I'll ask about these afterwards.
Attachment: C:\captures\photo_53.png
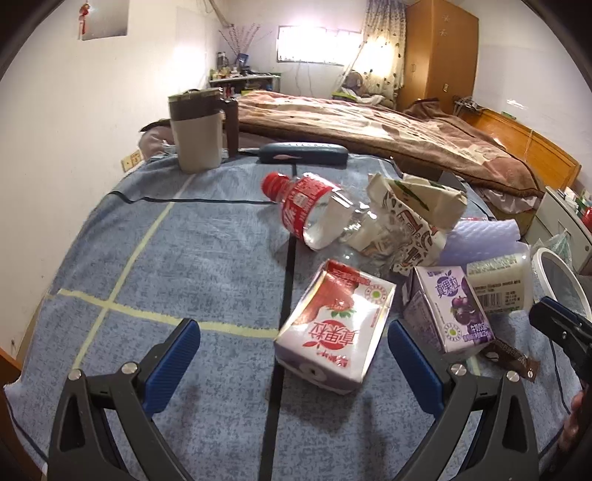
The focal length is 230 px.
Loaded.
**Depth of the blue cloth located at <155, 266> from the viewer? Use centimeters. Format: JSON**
{"answer_cm": 18.0}

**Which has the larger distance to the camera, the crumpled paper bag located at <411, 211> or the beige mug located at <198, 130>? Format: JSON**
{"answer": "beige mug"}

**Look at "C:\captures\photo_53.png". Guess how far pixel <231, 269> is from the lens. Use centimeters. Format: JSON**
{"answer_cm": 18.4}

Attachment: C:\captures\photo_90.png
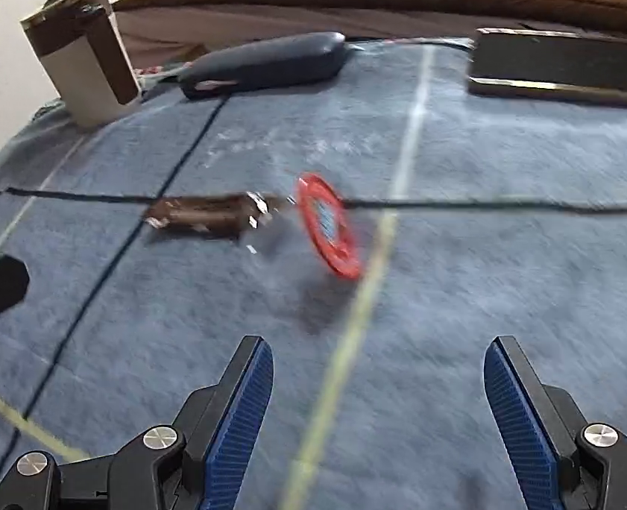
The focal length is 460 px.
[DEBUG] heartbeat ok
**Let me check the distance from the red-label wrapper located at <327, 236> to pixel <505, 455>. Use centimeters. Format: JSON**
{"answer_cm": 10.8}

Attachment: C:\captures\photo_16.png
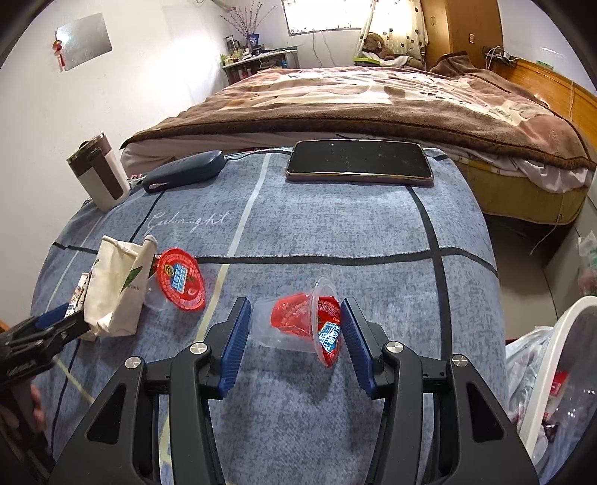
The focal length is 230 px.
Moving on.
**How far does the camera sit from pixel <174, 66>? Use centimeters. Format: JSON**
{"answer_cm": 122.4}

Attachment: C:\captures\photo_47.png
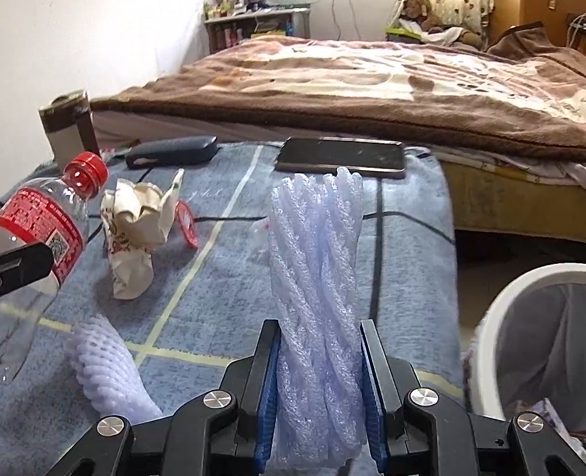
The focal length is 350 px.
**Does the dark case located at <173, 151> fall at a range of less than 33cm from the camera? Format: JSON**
{"answer": false}

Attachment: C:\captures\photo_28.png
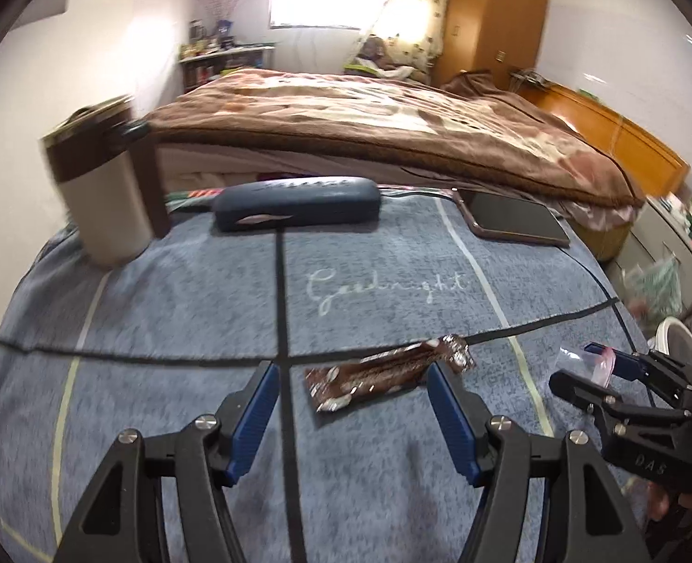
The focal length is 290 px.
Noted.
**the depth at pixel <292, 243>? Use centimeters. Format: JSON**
{"answer_cm": 21.6}

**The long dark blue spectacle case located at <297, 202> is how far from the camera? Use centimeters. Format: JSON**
{"answer_cm": 22.5}

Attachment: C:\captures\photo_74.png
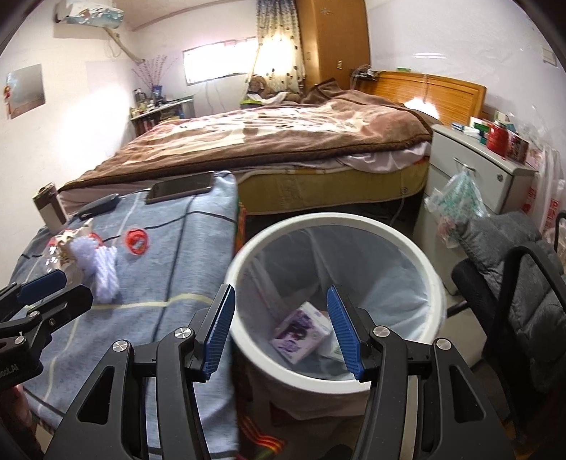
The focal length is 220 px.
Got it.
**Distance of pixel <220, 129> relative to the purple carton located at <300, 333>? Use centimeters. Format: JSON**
{"answer_cm": 122.9}

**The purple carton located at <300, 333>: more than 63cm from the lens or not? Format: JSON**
{"answer": false}

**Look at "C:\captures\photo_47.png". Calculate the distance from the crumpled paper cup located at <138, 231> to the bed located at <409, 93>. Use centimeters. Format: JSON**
{"answer_cm": 86.6}

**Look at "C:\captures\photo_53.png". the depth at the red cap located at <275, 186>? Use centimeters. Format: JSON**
{"answer_cm": 21.9}

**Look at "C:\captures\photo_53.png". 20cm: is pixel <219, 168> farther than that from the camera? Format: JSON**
{"answer": true}

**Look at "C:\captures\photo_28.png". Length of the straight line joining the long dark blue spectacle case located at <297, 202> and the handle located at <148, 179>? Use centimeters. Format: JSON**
{"answer_cm": 11.9}

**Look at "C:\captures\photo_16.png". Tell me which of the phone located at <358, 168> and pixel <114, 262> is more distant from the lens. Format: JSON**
{"answer": "phone located at <358, 168>"}

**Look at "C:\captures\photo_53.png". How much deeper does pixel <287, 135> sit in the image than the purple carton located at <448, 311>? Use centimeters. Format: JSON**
{"answer_cm": 48.4}

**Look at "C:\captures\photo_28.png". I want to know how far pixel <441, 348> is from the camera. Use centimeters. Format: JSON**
{"answer_cm": 15.6}

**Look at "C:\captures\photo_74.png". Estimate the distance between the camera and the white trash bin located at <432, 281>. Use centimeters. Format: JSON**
{"answer_cm": 20.2}

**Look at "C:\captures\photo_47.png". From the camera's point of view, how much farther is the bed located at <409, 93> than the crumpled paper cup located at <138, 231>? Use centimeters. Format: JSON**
{"answer_cm": 63.7}

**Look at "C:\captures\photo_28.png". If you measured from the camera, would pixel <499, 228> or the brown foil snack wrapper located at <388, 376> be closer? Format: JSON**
{"answer": "brown foil snack wrapper located at <388, 376>"}

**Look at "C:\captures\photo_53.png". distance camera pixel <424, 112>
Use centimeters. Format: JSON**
{"answer_cm": 150.6}

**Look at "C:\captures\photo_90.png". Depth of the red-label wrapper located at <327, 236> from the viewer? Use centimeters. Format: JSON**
{"answer_cm": 18.7}

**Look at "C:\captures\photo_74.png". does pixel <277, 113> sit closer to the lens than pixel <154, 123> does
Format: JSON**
{"answer": true}

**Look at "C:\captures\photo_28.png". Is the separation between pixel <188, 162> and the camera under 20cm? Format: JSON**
{"answer": false}

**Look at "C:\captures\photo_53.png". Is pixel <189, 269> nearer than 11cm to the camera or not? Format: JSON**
{"answer": false}

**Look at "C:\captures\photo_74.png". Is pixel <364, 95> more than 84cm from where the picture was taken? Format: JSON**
{"answer": true}

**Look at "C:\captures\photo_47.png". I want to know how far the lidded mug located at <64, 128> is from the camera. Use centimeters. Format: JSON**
{"answer_cm": 42.7}

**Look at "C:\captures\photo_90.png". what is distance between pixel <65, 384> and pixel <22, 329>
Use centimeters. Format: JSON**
{"answer_cm": 6.7}

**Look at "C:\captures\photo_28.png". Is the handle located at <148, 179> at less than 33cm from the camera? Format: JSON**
{"answer": true}

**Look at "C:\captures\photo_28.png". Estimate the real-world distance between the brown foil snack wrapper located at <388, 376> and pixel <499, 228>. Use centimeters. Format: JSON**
{"answer_cm": 20.4}

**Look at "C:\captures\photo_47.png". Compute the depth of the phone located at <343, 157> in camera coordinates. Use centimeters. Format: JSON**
{"answer_cm": 42.3}

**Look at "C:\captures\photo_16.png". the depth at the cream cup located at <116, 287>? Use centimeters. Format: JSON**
{"answer_cm": 14.5}

